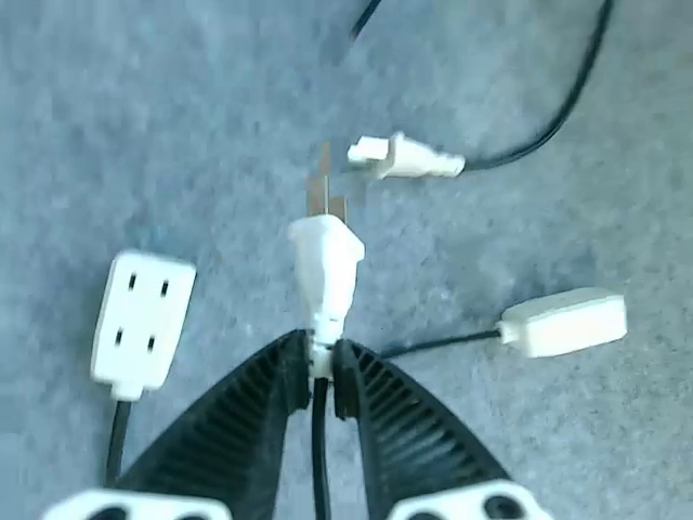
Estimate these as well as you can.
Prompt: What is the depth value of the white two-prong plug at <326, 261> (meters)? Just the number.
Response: 0.133

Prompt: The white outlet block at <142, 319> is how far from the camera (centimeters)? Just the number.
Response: 18.6

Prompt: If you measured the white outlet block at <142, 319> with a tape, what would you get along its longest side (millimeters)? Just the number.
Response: 60

